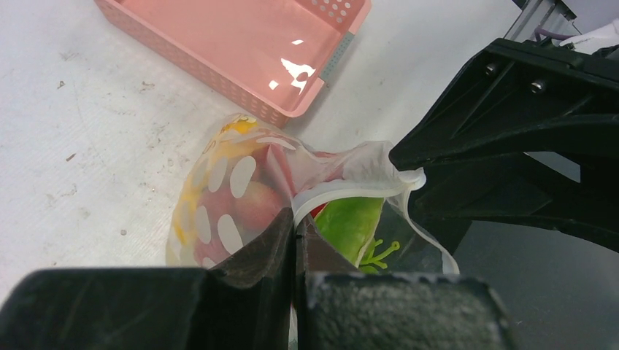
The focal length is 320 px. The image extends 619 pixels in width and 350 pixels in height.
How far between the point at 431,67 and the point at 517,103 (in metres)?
0.412

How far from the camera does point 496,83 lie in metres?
0.161

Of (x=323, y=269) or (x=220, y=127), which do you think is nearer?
(x=323, y=269)

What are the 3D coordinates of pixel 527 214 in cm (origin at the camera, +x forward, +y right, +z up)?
(18.2, 12.8, -2.0)

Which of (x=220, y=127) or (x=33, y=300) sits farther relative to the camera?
(x=220, y=127)

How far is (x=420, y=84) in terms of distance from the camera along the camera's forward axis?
0.514 meters

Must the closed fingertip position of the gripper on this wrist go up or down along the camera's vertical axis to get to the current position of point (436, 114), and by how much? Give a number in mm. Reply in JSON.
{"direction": "up", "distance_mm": 55}

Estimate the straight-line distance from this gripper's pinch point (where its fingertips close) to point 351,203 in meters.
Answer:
0.076

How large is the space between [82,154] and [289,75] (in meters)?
0.285

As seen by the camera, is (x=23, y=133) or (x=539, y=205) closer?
(x=539, y=205)

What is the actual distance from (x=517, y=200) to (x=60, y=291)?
21.8 cm

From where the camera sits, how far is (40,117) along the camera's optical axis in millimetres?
372

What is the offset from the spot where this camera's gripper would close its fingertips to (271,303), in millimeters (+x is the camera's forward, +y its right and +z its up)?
(-79, -3, -11)

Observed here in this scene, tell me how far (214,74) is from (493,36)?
0.513 meters

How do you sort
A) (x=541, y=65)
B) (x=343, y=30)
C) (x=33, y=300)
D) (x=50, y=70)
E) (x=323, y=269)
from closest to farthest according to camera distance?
1. (x=33, y=300)
2. (x=323, y=269)
3. (x=541, y=65)
4. (x=50, y=70)
5. (x=343, y=30)

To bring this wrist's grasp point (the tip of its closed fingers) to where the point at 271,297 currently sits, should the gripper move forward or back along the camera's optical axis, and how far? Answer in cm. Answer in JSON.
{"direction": "back", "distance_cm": 7.9}

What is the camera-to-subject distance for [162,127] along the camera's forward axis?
40.5 centimetres

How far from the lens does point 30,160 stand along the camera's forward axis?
363 mm

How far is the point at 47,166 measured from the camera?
0.366m

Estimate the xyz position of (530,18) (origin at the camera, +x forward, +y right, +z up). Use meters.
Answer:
(0.597, 0.426, 0.308)

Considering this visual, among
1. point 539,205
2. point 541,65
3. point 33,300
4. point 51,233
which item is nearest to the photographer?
point 33,300

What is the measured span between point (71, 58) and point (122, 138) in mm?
119

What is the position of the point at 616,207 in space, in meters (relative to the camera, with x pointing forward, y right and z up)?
(0.163, 0.161, -0.015)

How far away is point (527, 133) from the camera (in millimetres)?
140

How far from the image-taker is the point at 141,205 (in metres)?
0.386

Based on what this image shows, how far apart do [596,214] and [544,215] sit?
2.2cm

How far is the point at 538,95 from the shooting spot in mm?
152
